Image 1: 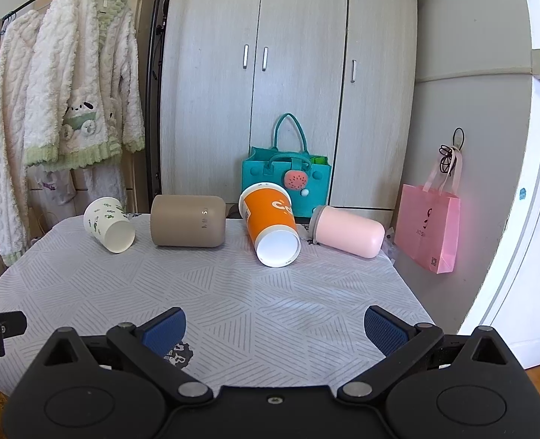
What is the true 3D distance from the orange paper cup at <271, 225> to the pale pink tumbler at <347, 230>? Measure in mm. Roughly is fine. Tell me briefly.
125 mm or so.
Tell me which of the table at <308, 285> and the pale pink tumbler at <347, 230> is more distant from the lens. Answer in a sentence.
The pale pink tumbler lies farther out.
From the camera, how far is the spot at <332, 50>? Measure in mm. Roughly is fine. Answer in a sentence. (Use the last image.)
It's about 930 mm away.
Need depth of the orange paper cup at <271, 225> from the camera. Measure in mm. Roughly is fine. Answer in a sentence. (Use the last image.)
It's about 358 mm away.
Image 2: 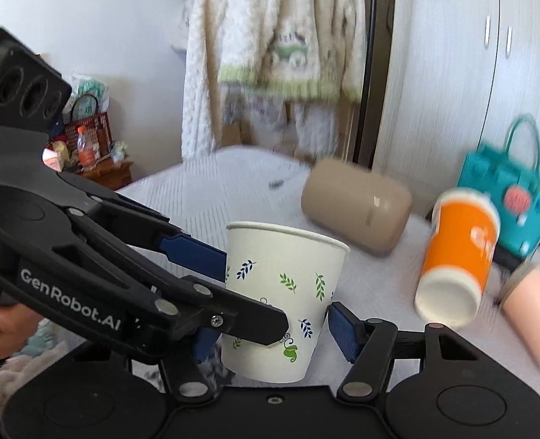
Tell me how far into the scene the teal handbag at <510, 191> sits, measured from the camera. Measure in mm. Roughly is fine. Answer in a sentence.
The teal handbag at <510, 191> sits about 487 mm away.
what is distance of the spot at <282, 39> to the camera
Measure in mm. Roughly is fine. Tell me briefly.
Roughly 623 mm from the viewpoint.
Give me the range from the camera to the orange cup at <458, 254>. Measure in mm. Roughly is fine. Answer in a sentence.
I'd estimate 191 mm.
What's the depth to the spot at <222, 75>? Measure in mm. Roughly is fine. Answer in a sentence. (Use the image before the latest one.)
The depth is 926 mm.
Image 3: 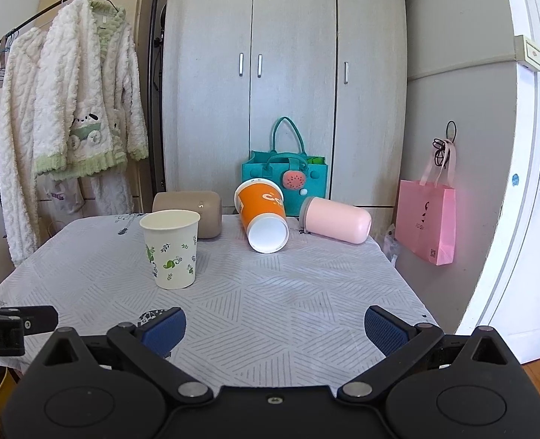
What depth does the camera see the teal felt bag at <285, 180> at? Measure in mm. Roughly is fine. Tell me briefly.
Estimated at 908 mm.
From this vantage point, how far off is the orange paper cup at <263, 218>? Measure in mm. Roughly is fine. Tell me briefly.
Around 379 mm.
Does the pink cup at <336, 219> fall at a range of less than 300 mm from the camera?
nope
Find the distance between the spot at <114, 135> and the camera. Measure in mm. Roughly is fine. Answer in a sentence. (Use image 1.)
The camera is 767 mm from the spot at <114, 135>.
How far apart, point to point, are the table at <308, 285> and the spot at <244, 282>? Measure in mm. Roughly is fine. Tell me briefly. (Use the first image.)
79 mm
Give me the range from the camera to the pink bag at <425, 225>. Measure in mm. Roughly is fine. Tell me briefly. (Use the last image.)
Around 873 mm.
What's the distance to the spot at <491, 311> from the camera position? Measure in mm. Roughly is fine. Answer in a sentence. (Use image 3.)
Its depth is about 679 mm.
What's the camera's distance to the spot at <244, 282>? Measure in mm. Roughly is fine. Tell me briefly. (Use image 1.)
About 327 mm from the camera.
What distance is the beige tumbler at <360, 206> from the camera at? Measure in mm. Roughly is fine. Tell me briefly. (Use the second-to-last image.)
Somewhere near 249 mm.
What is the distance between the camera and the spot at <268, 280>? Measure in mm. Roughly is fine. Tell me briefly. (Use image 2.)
123 mm from the camera.
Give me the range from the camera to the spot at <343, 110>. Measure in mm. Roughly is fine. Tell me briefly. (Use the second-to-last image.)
Somewhere near 1016 mm.
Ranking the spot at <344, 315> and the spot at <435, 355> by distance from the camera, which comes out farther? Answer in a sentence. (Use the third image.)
The spot at <344, 315> is the more distant one.
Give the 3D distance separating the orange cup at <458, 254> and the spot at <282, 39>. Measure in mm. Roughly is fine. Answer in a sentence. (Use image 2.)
It's about 675 mm.
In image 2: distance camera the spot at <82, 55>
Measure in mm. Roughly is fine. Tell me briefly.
Roughly 868 mm.
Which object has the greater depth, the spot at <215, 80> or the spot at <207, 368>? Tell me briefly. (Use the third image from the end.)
The spot at <215, 80>.
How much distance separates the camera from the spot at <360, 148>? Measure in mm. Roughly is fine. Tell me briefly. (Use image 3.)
1131 mm from the camera.
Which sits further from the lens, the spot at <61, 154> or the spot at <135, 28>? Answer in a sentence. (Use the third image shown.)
The spot at <135, 28> is further.
